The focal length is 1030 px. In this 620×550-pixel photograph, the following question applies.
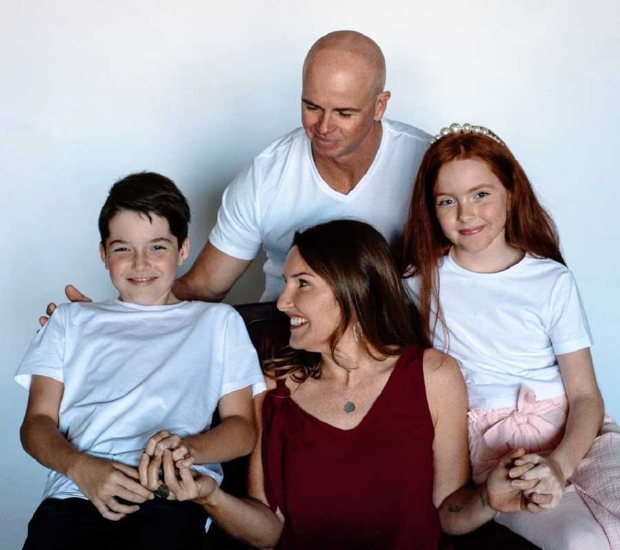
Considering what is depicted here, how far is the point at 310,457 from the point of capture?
223cm

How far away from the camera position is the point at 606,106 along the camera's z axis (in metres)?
3.34

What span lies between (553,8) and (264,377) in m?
1.67

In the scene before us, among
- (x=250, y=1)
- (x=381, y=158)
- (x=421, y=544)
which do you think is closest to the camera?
(x=421, y=544)

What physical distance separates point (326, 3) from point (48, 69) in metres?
0.90

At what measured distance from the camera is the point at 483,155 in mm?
2422

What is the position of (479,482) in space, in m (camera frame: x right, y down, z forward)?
(0.38, 0.47, 2.30)

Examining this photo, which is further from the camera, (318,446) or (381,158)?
(381,158)

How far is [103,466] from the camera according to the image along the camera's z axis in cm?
204

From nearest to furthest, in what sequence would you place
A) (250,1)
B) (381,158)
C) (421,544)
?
(421,544) → (381,158) → (250,1)

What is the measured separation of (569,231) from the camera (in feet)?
11.2

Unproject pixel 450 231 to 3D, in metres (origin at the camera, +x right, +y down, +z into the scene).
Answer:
(0.33, -0.10, 2.41)

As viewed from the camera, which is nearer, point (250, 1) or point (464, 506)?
point (464, 506)

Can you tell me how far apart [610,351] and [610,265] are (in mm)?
295

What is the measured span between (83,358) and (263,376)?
0.40 m

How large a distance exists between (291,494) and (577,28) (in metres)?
1.88

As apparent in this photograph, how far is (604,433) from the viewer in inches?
90.8

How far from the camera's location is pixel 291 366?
2.37 metres

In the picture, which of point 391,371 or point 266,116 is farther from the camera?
point 266,116

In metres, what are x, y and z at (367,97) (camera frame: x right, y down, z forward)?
(0.14, -0.44, 2.56)

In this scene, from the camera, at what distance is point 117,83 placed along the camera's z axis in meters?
3.27

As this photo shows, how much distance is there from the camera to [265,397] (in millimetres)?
2340

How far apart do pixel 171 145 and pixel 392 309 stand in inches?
50.2
